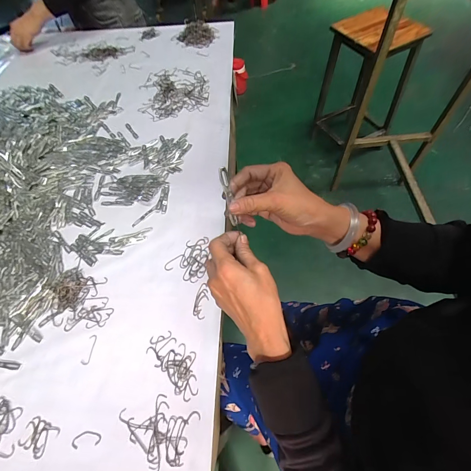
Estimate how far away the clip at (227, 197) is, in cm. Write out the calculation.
Edge pixels: (221, 167), (235, 226)
Physical span ~ 6.9 cm
Span in pixels = sqrt((235 - 221)**2 + (226 - 167)**2) = 61 px
Focal length ~ 280 px
Distance = focal length * physical span / span in pixels = 280 * 6.9 / 61 = 31.7 cm
